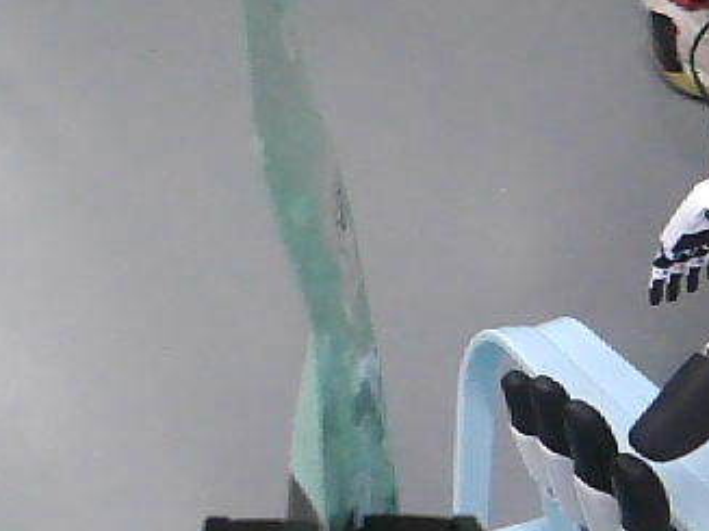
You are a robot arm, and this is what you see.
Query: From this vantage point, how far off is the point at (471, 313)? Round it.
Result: 149 cm
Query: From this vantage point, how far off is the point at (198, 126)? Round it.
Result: 190 cm
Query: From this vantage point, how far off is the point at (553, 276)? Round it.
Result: 153 cm
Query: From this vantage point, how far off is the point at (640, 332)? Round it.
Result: 144 cm
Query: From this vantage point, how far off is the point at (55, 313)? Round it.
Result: 162 cm
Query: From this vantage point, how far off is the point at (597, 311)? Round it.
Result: 147 cm
